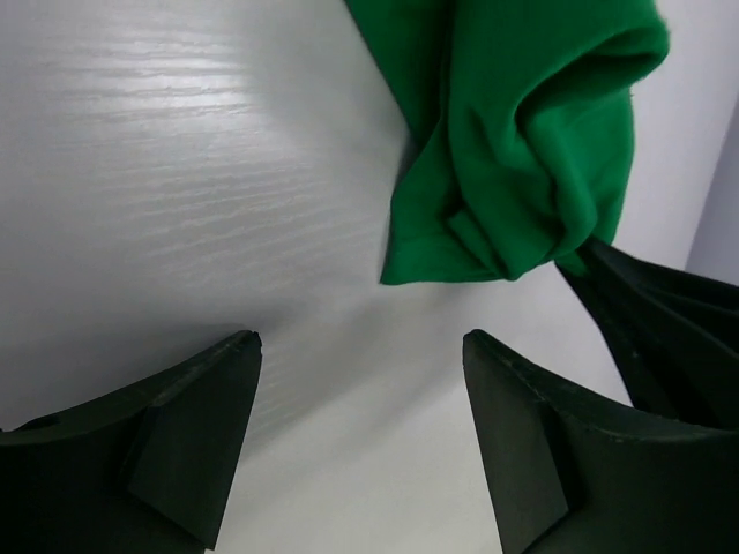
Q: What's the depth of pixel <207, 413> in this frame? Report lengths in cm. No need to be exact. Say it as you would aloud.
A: Eleven centimetres
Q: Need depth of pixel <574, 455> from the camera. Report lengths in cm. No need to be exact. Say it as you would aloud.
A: Seven centimetres
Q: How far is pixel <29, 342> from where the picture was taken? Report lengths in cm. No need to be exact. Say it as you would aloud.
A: Eleven centimetres
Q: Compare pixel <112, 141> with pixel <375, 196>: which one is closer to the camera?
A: Pixel <112, 141>
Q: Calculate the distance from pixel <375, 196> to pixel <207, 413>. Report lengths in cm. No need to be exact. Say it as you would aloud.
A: Ten centimetres
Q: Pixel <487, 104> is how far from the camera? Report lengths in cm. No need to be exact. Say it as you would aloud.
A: Fifteen centimetres
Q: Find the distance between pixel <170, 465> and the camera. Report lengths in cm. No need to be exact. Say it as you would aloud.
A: Nine centimetres
